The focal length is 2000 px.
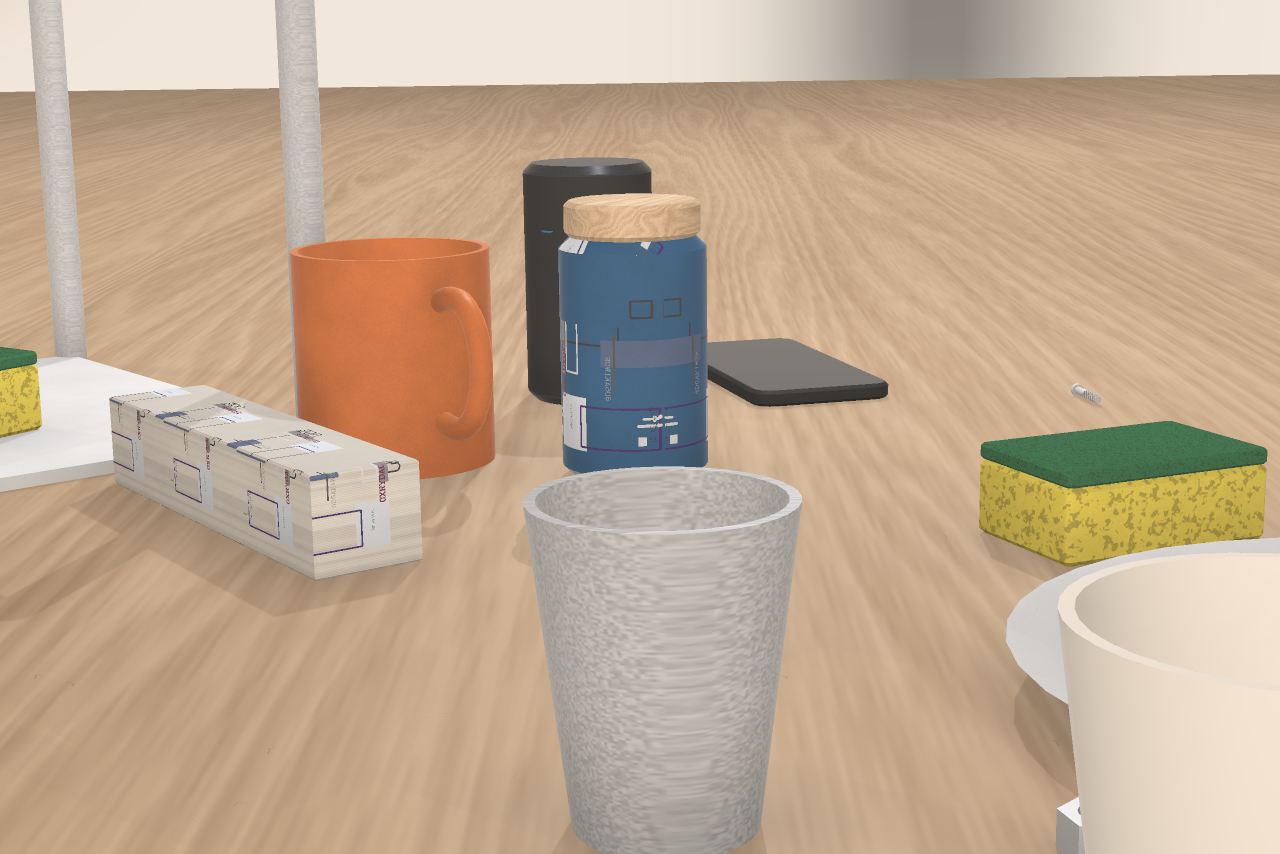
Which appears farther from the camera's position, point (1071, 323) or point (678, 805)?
point (1071, 323)

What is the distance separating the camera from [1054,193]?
2.096 meters

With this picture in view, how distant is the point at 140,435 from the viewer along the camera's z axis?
0.837m

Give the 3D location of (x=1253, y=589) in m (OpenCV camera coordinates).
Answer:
(0.121, 0.032, 0.393)

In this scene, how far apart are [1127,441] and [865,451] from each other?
0.171 m

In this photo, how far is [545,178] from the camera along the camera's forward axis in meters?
1.002

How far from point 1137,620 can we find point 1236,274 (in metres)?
1.145

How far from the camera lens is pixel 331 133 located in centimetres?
326.6

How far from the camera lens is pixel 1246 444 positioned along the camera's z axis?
0.754 metres

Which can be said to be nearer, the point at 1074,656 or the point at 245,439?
the point at 1074,656

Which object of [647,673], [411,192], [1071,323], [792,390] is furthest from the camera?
[411,192]

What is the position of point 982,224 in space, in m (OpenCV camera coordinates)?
(0.311, -0.184, 1.819)

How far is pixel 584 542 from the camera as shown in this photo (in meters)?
0.458

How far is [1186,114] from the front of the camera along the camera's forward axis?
345.2 cm

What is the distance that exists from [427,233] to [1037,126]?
1.635 m

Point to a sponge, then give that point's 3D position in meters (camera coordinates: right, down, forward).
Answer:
(1121, 490), at (0.174, 0.023, 0.723)

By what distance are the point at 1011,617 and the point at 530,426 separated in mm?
409

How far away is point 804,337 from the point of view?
4.010 ft

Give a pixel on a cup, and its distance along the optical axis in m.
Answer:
(664, 648), 0.461 m
